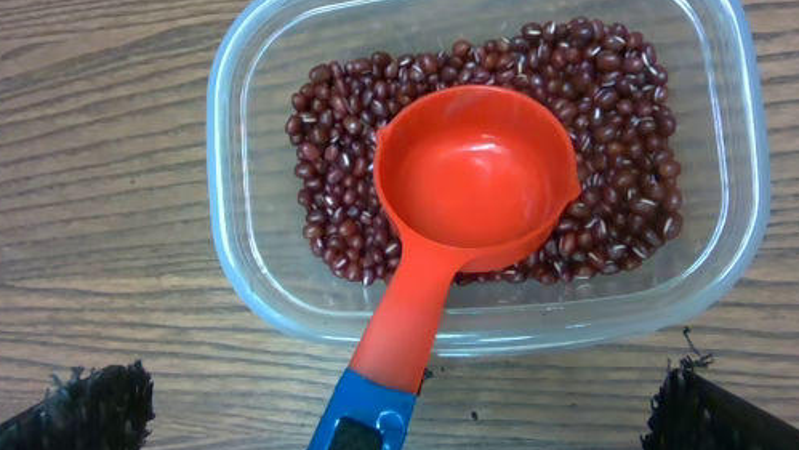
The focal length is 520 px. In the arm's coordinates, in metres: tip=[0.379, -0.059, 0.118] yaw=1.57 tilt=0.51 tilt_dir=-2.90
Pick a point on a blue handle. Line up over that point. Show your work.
Blue handle: pixel (370, 407)
Where the gripper would land: (429, 346)
Gap right in the image: about -0.015 m
Gap up in the image: about -0.015 m
Image right, in the arm's axes = (cos(yaw), sin(yaw)) = (cos(1.57), sin(1.57)) = (0.001, 1.000)
Image up, in the arm's axes = (-sin(yaw), cos(yaw)) = (-1.000, 0.001)
Move = gap right * image right + gap up * image up = -0.015 * (0.001, 1.000) + (-0.015) * (-1.000, 0.001) = (0.015, -0.015) m
Target = tip + move = (0.379, -0.059) + (0.015, -0.015) = (0.394, -0.074) m
Distance to move = sqrt(0.015^2 + (-0.015)^2) = 0.021 m
Lined up before the move (within 0.02 m)? 0.021 >= 0.02, so no
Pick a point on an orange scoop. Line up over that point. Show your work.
Orange scoop: pixel (477, 181)
Where the gripper would land: (429, 346)
Gap right in the image: about 0.012 m
Gap up in the image: about 0.048 m
Image right, in the arm's axes = (cos(yaw), sin(yaw)) = (cos(1.57), sin(1.57)) = (0.001, 1.000)
Image up, in the arm's axes = (-sin(yaw), cos(yaw)) = (-1.000, 0.001)
Move = gap right * image right + gap up * image up = 0.012 * (0.001, 1.000) + 0.048 * (-1.000, 0.001) = (-0.048, 0.012) m
Target = tip + move = (0.379, -0.059) + (-0.048, 0.012) = (0.331, -0.047) m
Distance to move = sqrt((-0.048)^2 + 0.012^2) = 0.049 m
Lined up before the move (within 0.02 m)? 0.049 >= 0.02, so no
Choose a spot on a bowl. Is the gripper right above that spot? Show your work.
Bowl: pixel (402, 0)
Where the gripper would land: (429, 346)
Gap right in the image: about -0.011 m
Gap up in the image: about 0.102 m
Image right, in the arm's axes = (cos(yaw), sin(yaw)) = (cos(1.57), sin(1.57)) = (0.001, 1.000)
Image up, in the arm's axes = (-sin(yaw), cos(yaw)) = (-1.000, 0.001)
Move = gap right * image right + gap up * image up = -0.011 * (0.001, 1.000) + 0.102 * (-1.000, 0.001) = (-0.102, -0.011) m
Target = tip + move = (0.379, -0.059) + (-0.102, -0.011) = (0.277, -0.070) m
Distance to move = sqrt((-0.102)^2 + (-0.011)^2) = 0.103 m
Lined up (within 0.02 m)? 0.103 >= 0.02, so no
